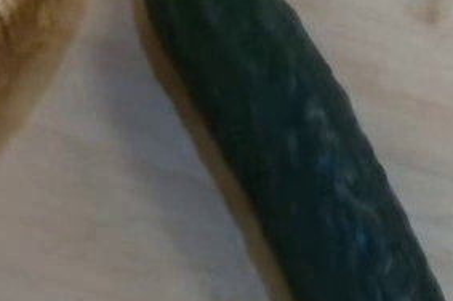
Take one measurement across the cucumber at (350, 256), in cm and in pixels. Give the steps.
Actual span ~ 3.6 cm
Endpoints: (290, 287), (410, 227)
Span in the image = sqrt((410 - 290)**2 + (287 - 227)**2) = 134 px
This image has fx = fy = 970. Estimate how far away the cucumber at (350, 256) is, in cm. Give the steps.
Distance from the camera = focal length * actual span / span in the image = 970 * 3.6 / 134 = 26.1 cm
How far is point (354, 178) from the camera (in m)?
0.25
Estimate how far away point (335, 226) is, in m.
0.25
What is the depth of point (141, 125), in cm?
29.7
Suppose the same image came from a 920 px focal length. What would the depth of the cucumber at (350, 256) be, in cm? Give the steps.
Distance from the camera = focal length * actual span / span in the image = 920 * 3.6 / 134 = 24.7 cm
